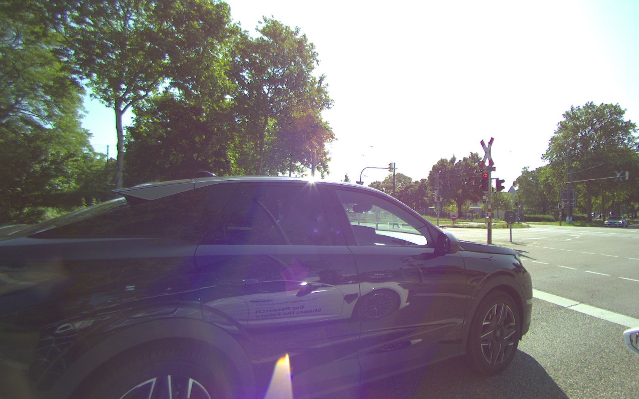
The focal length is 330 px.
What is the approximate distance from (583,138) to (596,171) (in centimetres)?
572

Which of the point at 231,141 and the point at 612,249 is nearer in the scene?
the point at 612,249

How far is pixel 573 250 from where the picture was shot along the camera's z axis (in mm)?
11564

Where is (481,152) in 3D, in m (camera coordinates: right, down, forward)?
(6.98, -2.06, 14.31)

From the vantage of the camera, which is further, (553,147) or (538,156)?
(538,156)

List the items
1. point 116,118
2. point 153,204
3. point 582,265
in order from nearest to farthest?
point 153,204 → point 582,265 → point 116,118

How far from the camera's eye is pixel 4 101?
57.4ft

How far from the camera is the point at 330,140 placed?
27.0 meters

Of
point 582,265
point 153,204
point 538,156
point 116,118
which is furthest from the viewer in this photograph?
point 538,156

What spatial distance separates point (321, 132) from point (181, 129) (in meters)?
11.2

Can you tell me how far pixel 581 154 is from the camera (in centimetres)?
4730

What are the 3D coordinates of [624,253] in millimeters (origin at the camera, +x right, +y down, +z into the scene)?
(9943, 1639, 10758)

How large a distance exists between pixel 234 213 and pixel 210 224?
0.18 m

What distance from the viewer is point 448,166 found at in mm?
61784

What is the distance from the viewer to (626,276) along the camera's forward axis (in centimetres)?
705

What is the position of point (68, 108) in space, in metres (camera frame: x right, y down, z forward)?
(-16.58, -5.87, 21.39)

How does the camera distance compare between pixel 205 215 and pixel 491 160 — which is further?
pixel 491 160

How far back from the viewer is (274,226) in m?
3.19

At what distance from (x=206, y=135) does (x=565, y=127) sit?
53946mm

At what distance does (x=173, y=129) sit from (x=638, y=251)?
26664 millimetres

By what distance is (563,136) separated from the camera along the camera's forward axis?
51513 millimetres

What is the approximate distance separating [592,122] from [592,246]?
174 ft

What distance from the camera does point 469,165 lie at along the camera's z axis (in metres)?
62.7
